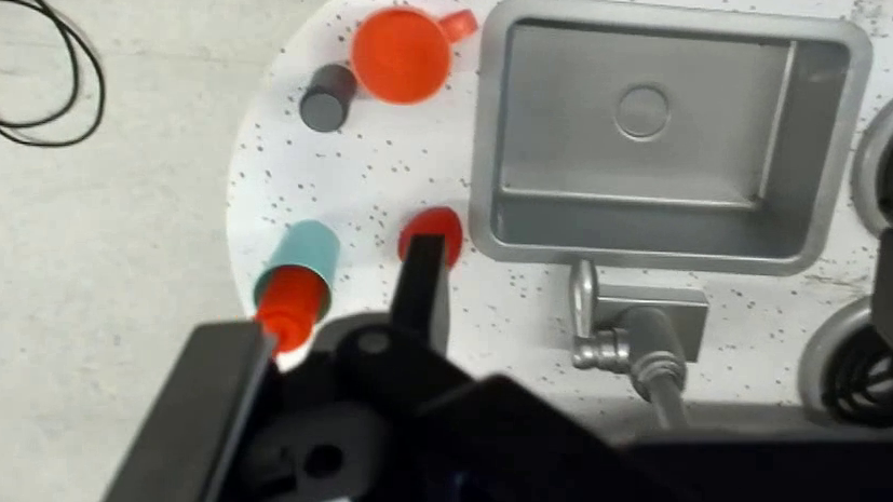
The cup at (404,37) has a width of 6 centimeters.
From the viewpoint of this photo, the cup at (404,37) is 45 centimeters away.
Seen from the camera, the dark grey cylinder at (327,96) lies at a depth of 44 centimeters.
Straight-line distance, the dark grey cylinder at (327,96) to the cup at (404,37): 5 centimeters.
